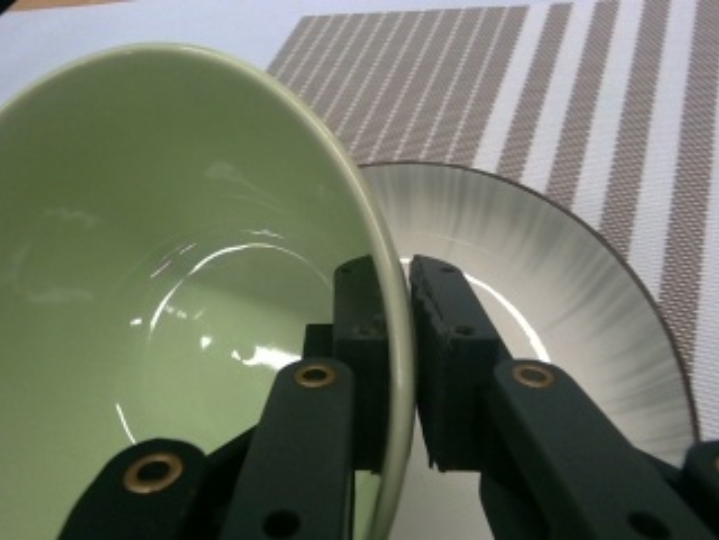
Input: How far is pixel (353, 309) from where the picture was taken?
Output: 3.0 inches
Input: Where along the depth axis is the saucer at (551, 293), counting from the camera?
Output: 6.6 inches
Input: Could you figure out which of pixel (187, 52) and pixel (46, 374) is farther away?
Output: Pixel (46, 374)
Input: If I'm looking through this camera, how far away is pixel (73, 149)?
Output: 4.0 inches
